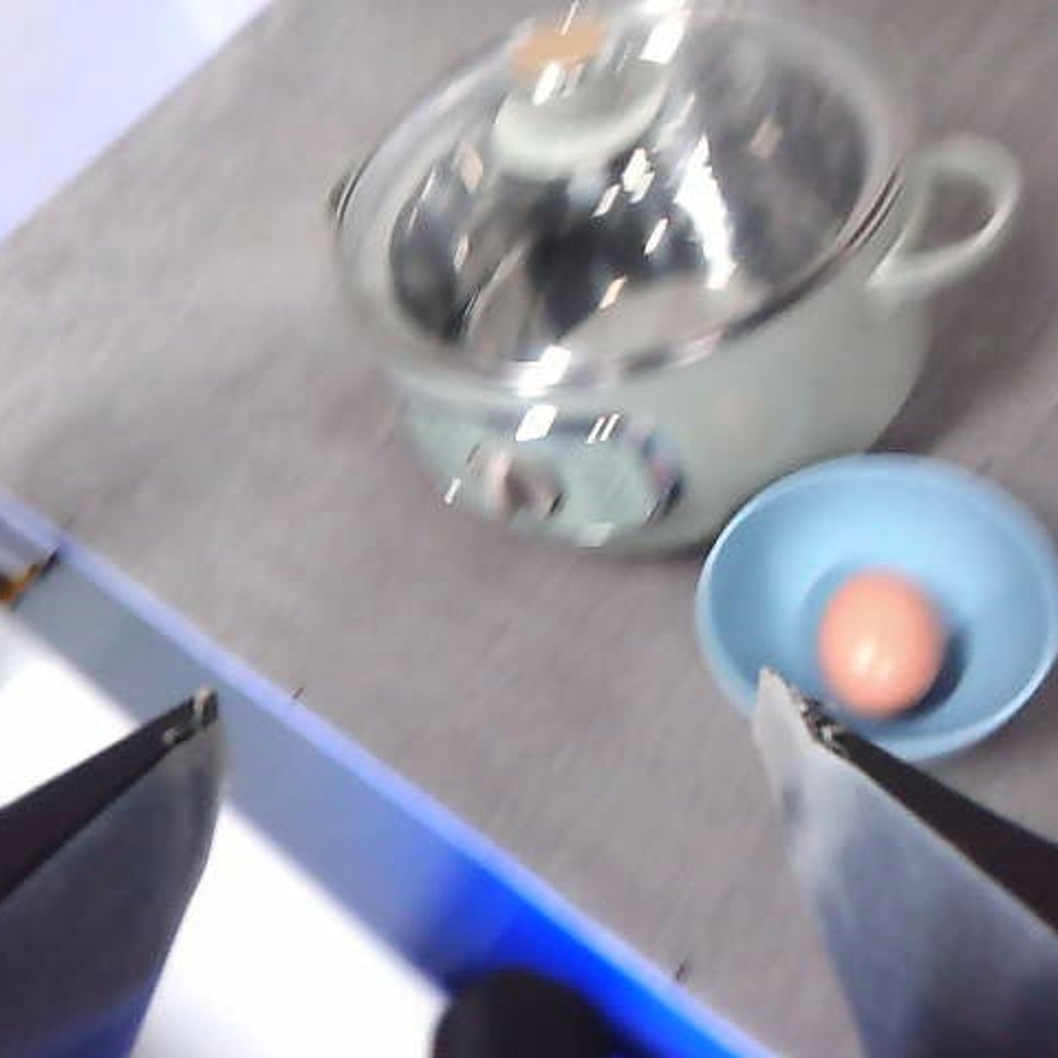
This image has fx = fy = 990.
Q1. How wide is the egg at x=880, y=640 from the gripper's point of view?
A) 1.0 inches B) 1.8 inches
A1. B

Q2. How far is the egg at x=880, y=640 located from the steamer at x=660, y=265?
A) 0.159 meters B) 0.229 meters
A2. B

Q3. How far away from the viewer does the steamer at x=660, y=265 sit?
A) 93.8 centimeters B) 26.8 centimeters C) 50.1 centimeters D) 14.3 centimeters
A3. C

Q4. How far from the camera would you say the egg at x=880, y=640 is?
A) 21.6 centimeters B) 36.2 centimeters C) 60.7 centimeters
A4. B

